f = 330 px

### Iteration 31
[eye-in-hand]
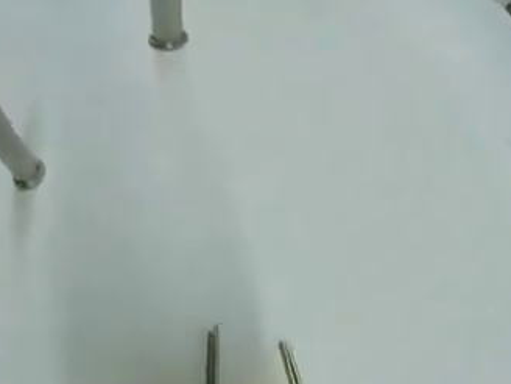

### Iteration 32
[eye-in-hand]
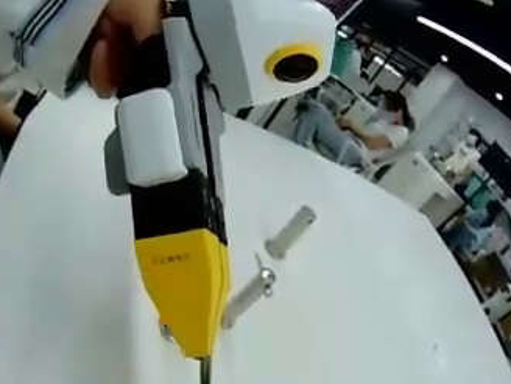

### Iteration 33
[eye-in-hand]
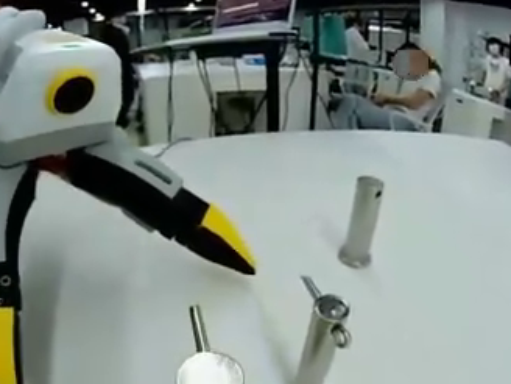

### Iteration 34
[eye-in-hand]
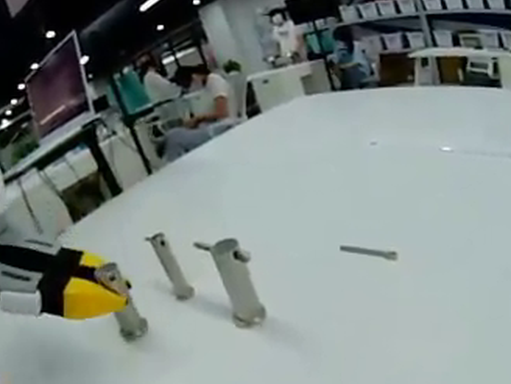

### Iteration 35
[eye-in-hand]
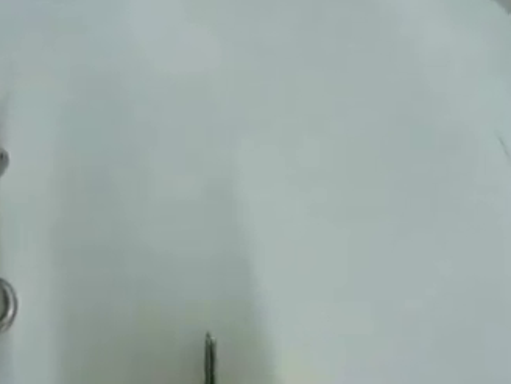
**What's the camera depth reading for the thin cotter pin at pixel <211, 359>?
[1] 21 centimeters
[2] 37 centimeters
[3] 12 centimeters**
[3] 12 centimeters

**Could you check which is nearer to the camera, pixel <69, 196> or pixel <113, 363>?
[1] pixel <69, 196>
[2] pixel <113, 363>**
[2] pixel <113, 363>

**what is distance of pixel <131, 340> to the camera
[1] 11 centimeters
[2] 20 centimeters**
[1] 11 centimeters

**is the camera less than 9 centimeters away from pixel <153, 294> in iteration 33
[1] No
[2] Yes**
[1] No

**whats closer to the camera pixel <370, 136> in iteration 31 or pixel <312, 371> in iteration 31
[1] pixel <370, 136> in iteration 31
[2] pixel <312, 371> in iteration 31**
[2] pixel <312, 371> in iteration 31

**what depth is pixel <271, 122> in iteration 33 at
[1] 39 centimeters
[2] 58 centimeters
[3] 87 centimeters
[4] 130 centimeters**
[3] 87 centimeters

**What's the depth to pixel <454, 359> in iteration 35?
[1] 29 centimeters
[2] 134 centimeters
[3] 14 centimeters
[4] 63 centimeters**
[3] 14 centimeters

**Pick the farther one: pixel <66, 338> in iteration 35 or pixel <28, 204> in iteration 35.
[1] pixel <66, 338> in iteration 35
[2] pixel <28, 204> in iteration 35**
[2] pixel <28, 204> in iteration 35

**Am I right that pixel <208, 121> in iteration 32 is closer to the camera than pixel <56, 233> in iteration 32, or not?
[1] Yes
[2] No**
[1] Yes

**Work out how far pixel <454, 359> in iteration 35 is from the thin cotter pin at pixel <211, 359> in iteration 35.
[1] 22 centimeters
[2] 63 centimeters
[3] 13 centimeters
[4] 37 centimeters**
[3] 13 centimeters

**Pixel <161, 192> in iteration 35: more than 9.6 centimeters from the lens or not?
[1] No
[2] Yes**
[2] Yes

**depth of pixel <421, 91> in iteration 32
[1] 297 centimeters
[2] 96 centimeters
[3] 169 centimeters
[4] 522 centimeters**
[4] 522 centimeters

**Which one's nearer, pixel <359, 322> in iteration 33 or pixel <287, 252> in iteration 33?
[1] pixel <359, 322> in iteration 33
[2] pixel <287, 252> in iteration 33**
[1] pixel <359, 322> in iteration 33

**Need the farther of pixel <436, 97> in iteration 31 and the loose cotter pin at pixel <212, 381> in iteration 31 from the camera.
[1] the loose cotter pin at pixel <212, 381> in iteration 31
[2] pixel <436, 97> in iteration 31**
[2] pixel <436, 97> in iteration 31

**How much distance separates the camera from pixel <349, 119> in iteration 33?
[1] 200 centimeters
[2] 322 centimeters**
[1] 200 centimeters

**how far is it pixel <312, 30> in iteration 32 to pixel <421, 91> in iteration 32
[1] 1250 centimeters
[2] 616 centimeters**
[2] 616 centimeters

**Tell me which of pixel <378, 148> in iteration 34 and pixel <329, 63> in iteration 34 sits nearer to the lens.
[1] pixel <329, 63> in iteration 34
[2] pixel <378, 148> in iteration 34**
[2] pixel <378, 148> in iteration 34

